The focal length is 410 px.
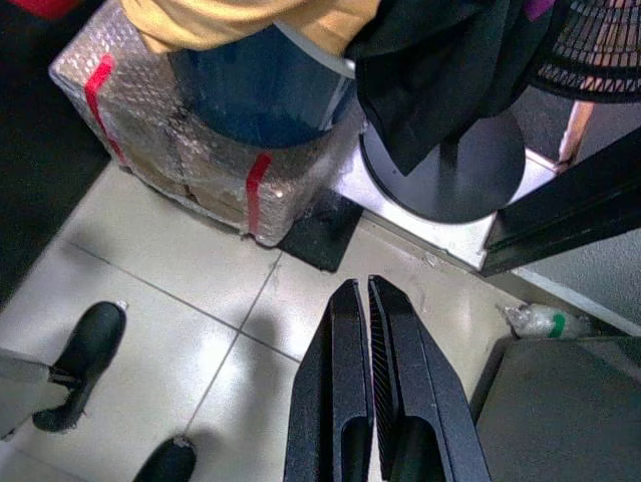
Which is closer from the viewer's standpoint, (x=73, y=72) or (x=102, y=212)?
(x=73, y=72)

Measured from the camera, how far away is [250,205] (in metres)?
0.531

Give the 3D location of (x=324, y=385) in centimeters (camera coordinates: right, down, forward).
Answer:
(0.1, 2.6, 7.4)

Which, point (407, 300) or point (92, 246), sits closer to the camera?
point (407, 300)

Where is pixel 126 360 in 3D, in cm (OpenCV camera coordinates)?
(-30.9, 19.1, 64.5)

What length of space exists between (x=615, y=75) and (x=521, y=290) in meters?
0.410

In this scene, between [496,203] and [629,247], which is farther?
[496,203]

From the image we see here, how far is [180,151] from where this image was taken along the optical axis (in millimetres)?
486

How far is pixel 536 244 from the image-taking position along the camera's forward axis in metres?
0.597

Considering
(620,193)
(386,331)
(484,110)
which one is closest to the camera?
(386,331)

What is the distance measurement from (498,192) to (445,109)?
535 millimetres

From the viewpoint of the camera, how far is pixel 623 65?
1.325ft

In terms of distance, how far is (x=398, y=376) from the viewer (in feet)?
0.242

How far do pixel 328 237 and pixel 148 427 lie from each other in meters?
0.415

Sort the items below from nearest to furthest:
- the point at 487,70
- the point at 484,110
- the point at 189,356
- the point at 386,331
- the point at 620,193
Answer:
the point at 386,331 → the point at 487,70 → the point at 484,110 → the point at 620,193 → the point at 189,356

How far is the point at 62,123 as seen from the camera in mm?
559

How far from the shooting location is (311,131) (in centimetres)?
47.8

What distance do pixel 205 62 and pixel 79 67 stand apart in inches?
7.93

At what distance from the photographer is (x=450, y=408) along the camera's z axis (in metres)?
0.070

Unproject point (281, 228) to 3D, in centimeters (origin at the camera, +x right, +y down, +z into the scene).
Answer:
(-5.7, -1.8, 59.5)

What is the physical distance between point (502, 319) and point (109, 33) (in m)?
0.769

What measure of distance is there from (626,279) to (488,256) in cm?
20.5

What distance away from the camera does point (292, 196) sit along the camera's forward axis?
1.653 ft
